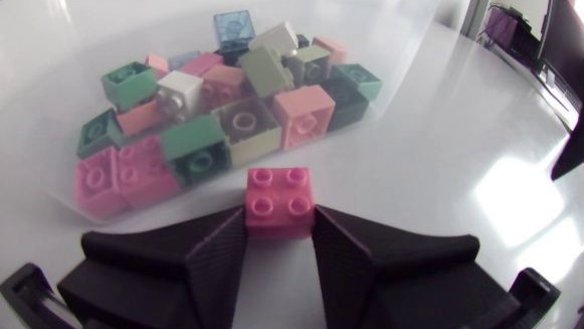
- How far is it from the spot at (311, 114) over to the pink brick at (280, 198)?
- 5.4 cm
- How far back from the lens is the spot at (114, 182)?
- 8.9 cm
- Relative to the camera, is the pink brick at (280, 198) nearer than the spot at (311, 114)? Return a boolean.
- true
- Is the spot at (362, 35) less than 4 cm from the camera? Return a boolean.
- false
